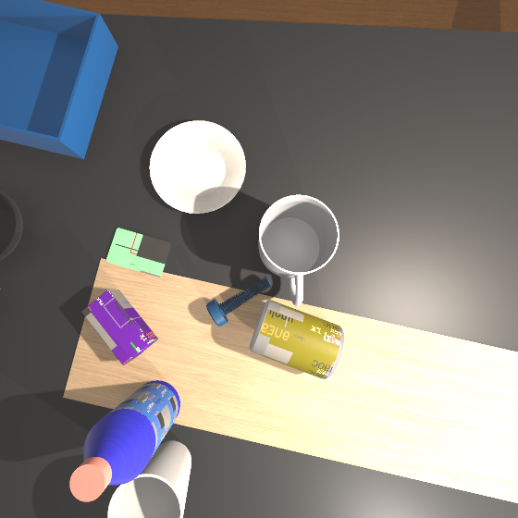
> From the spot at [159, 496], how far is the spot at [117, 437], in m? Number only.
0.180
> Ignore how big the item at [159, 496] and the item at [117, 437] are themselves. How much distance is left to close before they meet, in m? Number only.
0.007
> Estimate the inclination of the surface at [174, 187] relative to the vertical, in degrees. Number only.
64
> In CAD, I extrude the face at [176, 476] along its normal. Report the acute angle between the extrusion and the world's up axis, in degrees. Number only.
83
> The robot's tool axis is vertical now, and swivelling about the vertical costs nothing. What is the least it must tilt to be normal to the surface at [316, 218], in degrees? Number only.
90
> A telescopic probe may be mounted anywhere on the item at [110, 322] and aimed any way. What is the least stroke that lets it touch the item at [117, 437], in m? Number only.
0.038
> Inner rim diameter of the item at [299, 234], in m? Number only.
0.090
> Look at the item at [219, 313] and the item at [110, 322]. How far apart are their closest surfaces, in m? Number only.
0.087
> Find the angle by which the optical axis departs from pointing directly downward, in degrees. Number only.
6
